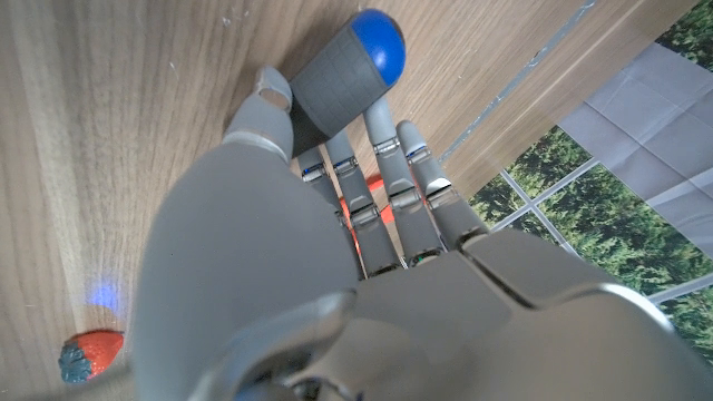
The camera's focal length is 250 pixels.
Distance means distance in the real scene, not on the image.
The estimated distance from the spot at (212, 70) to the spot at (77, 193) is 11.0 centimetres.
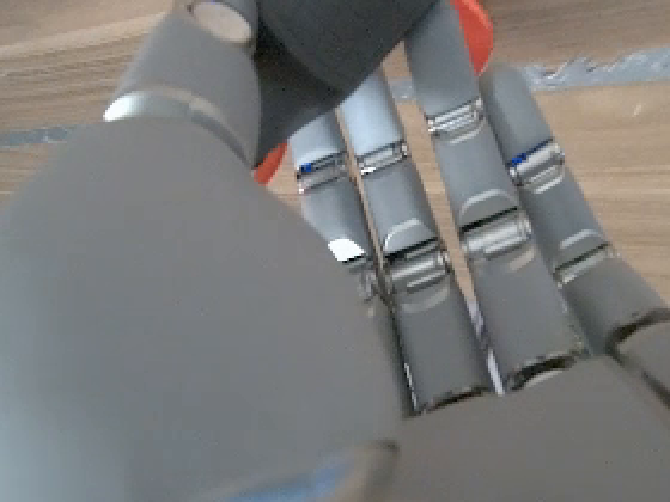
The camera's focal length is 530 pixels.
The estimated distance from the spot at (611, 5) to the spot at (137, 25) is 30.5 centimetres.
